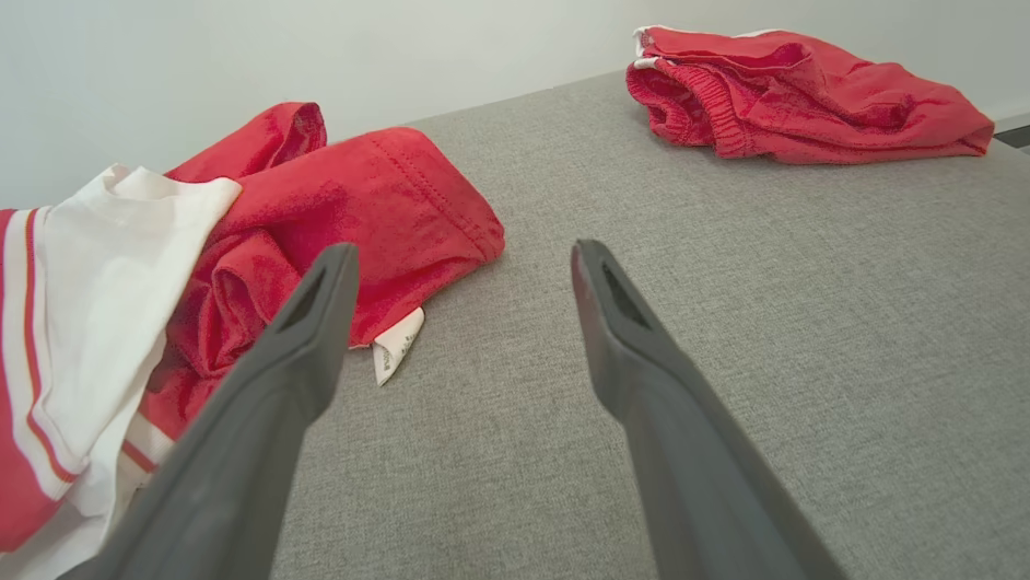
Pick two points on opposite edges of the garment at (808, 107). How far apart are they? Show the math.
Real span ≈ 6.4 cm
Edges: (804, 163), (815, 38)
Apparent span = √((815 - 804)² + (163 - 38)²) = 125 px
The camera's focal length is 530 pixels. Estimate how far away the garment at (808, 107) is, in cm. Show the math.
Depth = focal length · real span / apparent span = 530 · 6.4 / 125 = 27.1 cm
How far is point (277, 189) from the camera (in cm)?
23.0
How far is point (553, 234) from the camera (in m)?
0.280
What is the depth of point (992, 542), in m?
0.145
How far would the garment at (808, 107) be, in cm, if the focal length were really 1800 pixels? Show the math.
Depth = focal length · real span / apparent span = 1800 · 6.4 / 125 = 92.2 cm
